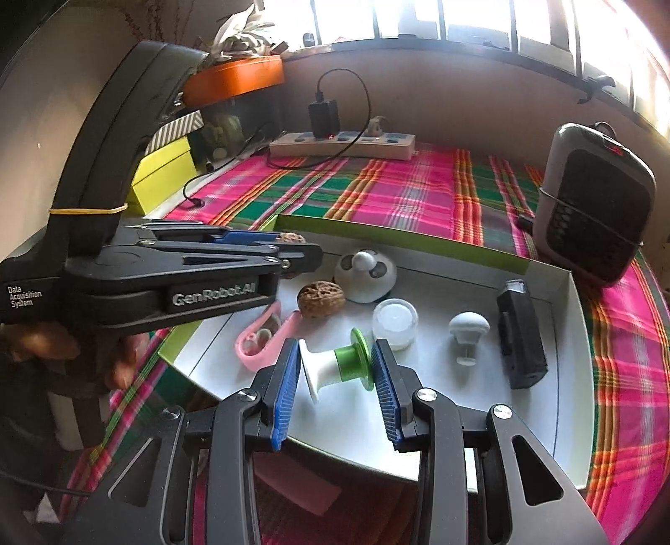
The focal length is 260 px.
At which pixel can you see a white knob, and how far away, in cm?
[469,329], 13.0 cm

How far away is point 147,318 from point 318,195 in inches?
10.20

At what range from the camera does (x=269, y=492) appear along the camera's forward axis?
9.8 cm

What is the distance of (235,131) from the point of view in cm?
45.9

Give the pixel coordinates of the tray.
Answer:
(580, 369)

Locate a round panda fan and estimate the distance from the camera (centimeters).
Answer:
(366,274), 17.0 centimeters

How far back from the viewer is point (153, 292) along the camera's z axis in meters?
0.064

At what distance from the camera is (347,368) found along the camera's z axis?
0.376ft

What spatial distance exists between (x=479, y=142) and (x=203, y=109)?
22.57 inches

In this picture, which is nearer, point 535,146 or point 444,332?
point 444,332

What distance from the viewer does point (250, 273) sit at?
93mm

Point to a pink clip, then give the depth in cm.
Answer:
[257, 341], 14.7 cm

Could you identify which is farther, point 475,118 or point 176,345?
point 475,118

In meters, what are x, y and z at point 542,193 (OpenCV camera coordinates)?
(0.185, -0.078, 0.162)

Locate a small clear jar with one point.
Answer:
(395, 323)

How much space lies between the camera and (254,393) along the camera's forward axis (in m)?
0.079

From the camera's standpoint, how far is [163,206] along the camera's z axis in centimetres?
36.7

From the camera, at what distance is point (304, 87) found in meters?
0.468

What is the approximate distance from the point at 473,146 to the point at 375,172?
0.821 feet

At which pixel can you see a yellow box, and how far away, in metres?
(163,176), 0.366 metres

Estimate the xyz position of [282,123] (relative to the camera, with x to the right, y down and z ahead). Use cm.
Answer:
(-12.5, -39.3, 54.8)

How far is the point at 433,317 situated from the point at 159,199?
0.472 m

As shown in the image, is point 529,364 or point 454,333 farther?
point 454,333
